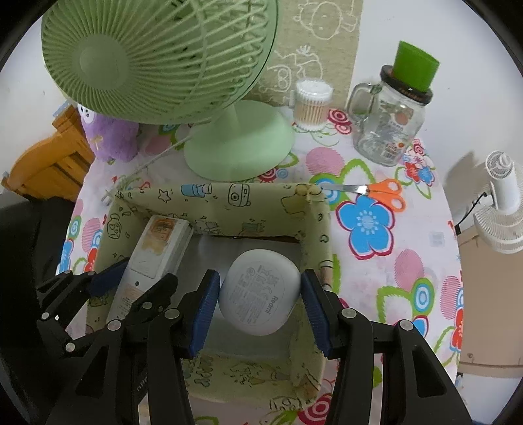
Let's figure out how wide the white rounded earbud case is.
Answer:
43 millimetres
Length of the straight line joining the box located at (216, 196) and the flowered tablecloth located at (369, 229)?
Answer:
188 millimetres
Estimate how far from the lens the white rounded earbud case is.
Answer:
107 millimetres
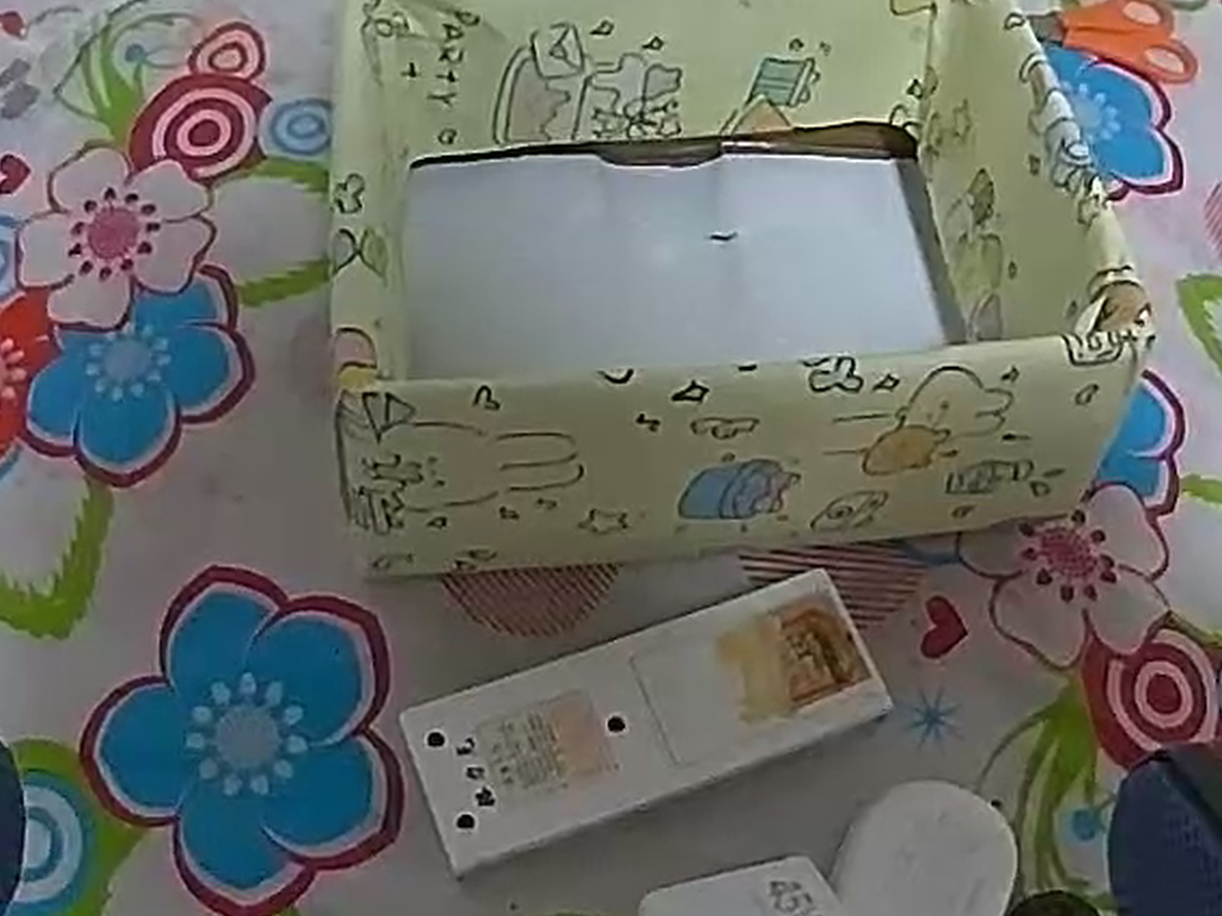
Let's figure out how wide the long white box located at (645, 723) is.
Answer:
44 millimetres
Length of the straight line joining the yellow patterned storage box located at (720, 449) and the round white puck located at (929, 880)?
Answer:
123 millimetres
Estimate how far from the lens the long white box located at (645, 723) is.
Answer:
326 millimetres
